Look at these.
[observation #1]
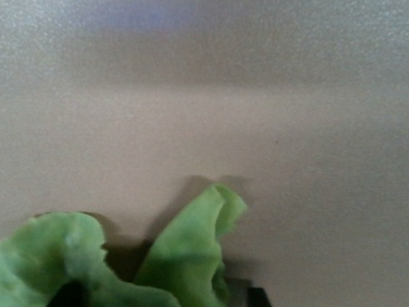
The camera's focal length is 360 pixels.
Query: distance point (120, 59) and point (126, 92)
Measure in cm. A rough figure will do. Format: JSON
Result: {"value_cm": 1}
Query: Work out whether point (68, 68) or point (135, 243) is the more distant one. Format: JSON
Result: {"value": "point (135, 243)"}
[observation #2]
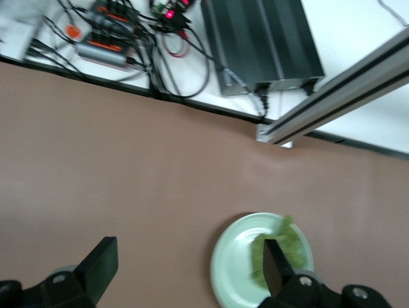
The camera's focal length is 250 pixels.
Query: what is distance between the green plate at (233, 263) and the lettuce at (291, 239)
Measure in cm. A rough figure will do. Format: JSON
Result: {"value_cm": 12}
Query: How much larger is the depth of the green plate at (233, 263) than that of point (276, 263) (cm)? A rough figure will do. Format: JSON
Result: {"value_cm": 34}
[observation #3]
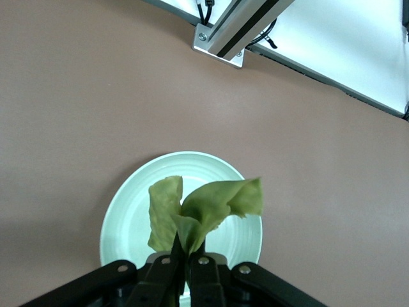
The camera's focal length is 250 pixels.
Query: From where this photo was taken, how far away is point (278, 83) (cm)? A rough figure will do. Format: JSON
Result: {"value_cm": 40}
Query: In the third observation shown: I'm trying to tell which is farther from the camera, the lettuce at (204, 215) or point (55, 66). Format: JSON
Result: {"value": "point (55, 66)"}
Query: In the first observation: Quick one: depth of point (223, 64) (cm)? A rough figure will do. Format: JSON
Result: {"value_cm": 12}
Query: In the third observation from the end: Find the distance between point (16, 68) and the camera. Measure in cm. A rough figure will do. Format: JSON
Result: {"value_cm": 11}
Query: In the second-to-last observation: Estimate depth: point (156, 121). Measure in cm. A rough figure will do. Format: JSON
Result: {"value_cm": 49}
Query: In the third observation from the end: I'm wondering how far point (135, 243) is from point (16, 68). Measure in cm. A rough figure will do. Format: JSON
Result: {"value_cm": 8}
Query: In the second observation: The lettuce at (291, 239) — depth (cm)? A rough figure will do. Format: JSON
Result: {"value_cm": 49}
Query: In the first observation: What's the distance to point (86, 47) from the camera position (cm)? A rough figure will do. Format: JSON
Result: {"value_cm": 11}
